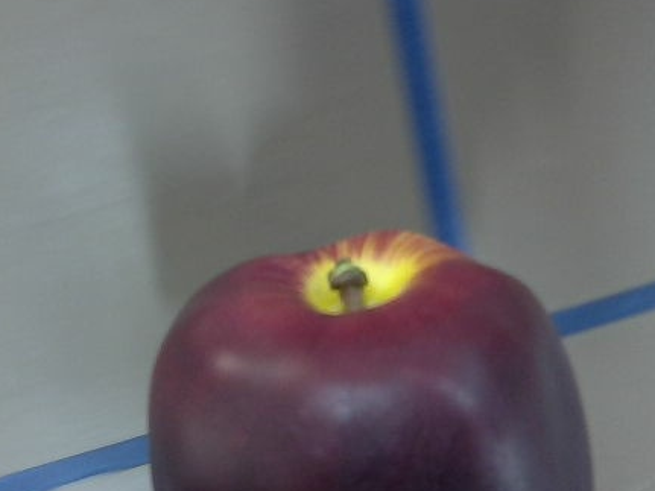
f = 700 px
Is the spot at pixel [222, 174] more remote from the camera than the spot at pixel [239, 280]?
Yes.
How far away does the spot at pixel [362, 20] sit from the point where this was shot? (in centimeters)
20.5 cm.
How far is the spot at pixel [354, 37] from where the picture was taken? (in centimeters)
20.6 cm.
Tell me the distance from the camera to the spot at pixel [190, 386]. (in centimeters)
12.5 cm.
